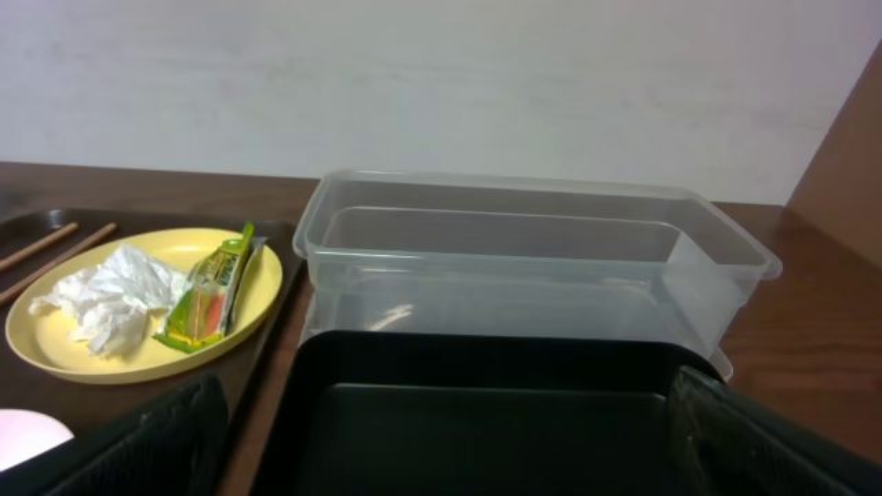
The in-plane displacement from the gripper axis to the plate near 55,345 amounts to 0.27 m left and 0.12 m down.
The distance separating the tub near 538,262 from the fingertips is 0.20 m.
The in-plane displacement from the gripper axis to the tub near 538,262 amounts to 0.06 m right and 0.05 m down.
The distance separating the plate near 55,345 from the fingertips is 0.34 m.
